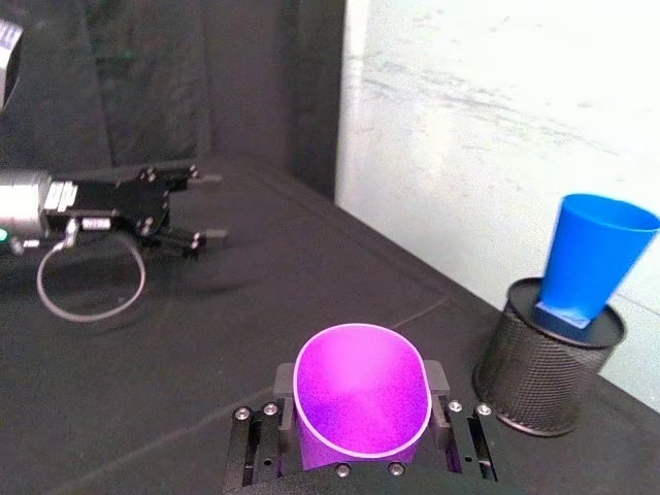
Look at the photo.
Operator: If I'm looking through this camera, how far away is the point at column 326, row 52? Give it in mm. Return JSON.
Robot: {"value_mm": 877}
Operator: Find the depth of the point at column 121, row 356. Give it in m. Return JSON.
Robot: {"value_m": 0.360}
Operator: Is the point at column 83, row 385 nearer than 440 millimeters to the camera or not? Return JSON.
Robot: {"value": true}
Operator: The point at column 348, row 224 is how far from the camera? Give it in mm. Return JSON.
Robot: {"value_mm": 623}
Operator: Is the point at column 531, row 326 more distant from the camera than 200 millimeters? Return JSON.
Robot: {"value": true}
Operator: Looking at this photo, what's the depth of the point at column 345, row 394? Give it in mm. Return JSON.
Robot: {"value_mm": 174}
